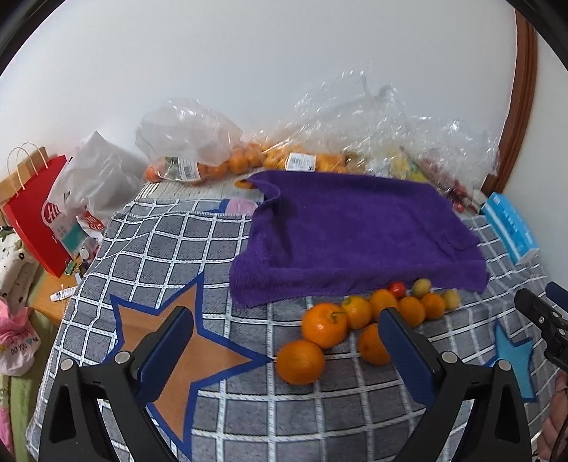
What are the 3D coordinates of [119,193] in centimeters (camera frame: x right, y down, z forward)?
(-37.3, -9.1, 41.8)

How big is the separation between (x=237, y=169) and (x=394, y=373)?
410mm

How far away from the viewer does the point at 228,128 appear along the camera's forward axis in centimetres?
34.5

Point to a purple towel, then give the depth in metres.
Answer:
[349, 234], 0.314 metres

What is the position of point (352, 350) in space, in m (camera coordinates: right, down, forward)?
(0.068, 0.116, 0.195)

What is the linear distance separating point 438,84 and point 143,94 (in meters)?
0.685

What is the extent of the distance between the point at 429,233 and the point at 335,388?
0.285 metres

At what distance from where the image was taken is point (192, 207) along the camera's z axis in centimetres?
33.0

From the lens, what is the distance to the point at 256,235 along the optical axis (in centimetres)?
25.9

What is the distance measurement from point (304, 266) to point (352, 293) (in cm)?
6.3

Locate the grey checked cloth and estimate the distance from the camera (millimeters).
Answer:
[158, 247], 273 millimeters

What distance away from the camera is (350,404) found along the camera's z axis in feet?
0.491

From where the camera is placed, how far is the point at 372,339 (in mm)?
178

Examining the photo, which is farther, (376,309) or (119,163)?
(119,163)

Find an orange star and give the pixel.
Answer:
(184, 358)

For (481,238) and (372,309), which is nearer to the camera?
(372,309)

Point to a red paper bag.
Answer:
[32, 224]

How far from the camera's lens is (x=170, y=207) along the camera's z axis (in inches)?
13.23

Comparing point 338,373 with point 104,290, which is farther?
point 104,290

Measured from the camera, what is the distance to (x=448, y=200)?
0.359m

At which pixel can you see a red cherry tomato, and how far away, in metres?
[398,288], 0.226 metres

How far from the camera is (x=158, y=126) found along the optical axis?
0.259 metres
